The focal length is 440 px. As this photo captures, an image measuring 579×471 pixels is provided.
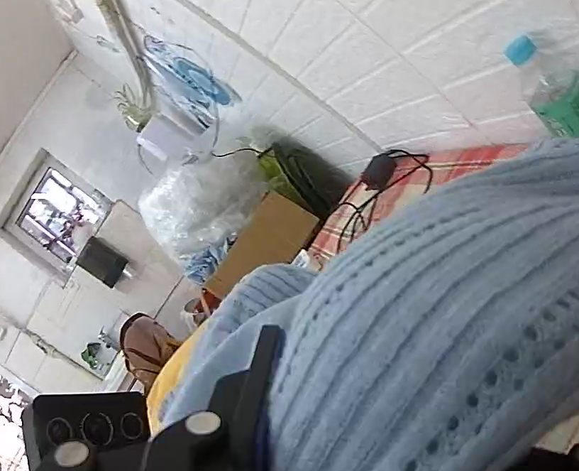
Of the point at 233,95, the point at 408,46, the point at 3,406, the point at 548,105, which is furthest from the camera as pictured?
the point at 3,406

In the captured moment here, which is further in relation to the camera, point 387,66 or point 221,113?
point 221,113

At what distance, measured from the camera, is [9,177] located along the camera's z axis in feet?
6.790

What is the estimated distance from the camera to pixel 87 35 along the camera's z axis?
1551mm

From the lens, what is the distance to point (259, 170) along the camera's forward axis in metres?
1.250

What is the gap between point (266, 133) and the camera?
126.3cm

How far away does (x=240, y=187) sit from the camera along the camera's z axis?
1210mm

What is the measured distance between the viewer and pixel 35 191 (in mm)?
2181

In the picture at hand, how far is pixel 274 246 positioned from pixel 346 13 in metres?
0.722

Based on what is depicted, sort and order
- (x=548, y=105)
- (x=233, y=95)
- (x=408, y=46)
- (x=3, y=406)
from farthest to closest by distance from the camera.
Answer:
1. (x=3, y=406)
2. (x=233, y=95)
3. (x=408, y=46)
4. (x=548, y=105)

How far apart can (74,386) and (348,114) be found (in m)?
2.302

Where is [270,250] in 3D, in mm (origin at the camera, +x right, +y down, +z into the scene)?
(-50, 39, 1155)

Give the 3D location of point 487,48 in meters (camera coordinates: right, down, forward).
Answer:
(0.214, -0.207, 0.412)

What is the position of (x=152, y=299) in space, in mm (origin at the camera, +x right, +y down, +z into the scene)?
(-762, 350, 2311)

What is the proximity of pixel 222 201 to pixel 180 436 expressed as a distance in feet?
3.736

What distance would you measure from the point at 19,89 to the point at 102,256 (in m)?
1.000

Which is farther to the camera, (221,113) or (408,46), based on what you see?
(221,113)

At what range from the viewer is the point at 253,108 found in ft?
3.706

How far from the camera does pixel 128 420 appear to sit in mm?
230

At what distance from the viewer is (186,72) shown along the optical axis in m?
1.205

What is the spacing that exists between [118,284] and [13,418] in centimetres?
124.6

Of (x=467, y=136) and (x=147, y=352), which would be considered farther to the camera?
(x=147, y=352)

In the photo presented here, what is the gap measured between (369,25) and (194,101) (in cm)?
105.0
